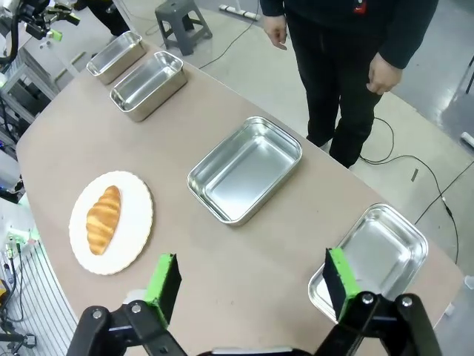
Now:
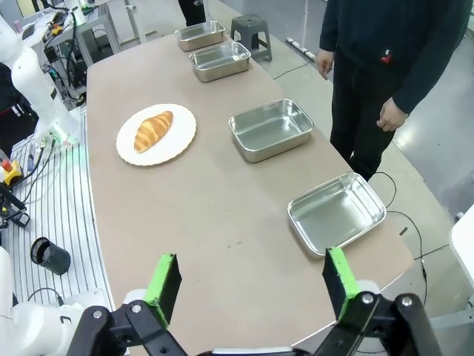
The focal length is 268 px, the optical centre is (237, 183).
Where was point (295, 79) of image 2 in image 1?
[244, 47]
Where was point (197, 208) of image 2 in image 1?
[195, 312]
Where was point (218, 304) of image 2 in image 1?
out of view
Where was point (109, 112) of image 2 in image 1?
[52, 202]
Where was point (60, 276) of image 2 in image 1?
out of view
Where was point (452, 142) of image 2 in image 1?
[430, 58]
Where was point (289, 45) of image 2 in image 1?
[225, 12]
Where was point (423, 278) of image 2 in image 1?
[449, 217]
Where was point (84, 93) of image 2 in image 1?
hidden
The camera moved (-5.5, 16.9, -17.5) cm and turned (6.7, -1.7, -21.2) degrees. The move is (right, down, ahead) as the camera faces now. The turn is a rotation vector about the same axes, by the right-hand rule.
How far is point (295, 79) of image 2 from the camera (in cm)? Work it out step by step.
Match in image 1: (244, 47)
Lens distortion: too large to triangulate
Depth ~ 220.4 cm
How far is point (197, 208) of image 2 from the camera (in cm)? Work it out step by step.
Match in image 1: (195, 312)
Lens distortion: too large to triangulate
Depth ~ 56.3 cm
